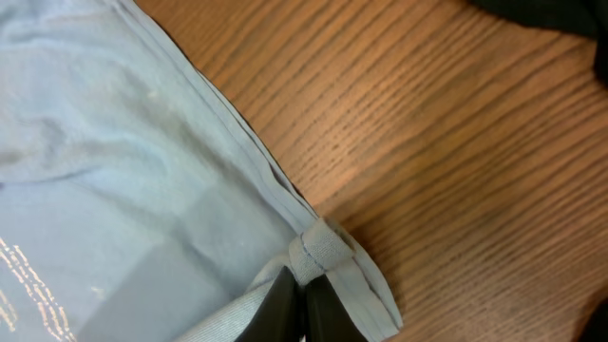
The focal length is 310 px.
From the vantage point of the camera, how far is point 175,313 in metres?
0.232

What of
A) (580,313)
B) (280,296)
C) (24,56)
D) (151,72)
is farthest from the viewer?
(24,56)

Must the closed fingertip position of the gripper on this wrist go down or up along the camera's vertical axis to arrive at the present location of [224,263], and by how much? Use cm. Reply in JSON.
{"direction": "down", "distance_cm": 3.2}

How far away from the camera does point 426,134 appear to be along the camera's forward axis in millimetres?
182

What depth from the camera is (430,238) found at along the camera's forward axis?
185mm

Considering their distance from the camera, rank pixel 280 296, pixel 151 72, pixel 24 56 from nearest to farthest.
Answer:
pixel 280 296 → pixel 151 72 → pixel 24 56

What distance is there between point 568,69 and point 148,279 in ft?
0.994

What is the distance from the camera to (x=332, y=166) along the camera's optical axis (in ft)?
0.644

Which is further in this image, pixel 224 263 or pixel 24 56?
pixel 24 56

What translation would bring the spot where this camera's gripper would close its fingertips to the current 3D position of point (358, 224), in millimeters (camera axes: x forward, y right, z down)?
(100, 36, 0)

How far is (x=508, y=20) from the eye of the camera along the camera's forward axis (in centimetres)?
16.8

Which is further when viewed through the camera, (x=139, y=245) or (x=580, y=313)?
(x=139, y=245)

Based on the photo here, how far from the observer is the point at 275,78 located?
0.202m

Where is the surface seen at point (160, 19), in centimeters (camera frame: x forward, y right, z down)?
(22.0, -10.2, -10.8)

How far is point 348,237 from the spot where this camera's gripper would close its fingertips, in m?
0.103

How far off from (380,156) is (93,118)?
0.720ft

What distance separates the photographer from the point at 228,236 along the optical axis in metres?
0.217

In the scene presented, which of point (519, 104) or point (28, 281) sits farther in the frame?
point (28, 281)

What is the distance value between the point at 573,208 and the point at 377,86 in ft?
0.413

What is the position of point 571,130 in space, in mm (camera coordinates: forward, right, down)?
(164, 145, -21)

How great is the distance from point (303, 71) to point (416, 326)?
0.175 metres

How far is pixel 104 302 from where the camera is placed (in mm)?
247

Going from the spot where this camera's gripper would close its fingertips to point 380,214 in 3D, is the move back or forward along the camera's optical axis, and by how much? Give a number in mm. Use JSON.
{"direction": "forward", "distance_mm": 96}

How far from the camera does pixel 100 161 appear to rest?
0.240 meters

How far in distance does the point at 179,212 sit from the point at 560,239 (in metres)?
0.240

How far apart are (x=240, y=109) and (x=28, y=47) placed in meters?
0.197

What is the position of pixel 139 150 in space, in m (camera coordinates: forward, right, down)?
(0.231, -0.122, -0.014)
